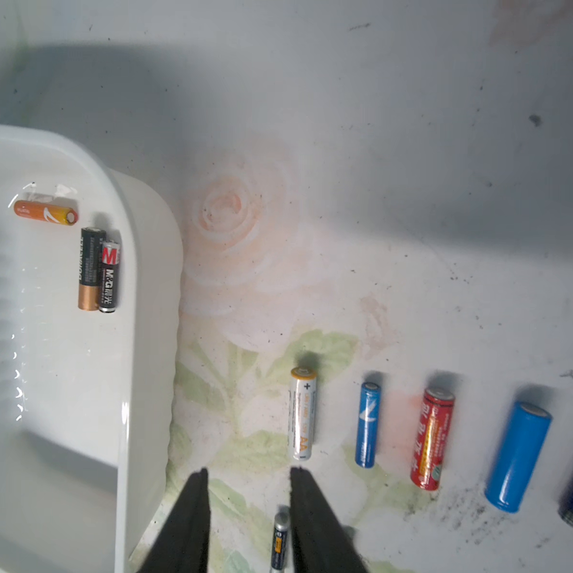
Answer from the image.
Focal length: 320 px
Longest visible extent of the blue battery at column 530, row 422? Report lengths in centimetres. 5.1 centimetres
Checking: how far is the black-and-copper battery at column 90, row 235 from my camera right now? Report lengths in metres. 0.198 metres
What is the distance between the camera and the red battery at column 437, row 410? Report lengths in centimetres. 15.8 centimetres
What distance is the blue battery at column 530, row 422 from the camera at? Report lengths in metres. 0.146 metres
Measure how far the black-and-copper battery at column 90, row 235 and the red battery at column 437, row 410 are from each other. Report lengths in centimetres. 21.0 centimetres
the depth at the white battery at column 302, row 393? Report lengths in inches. 7.0 inches
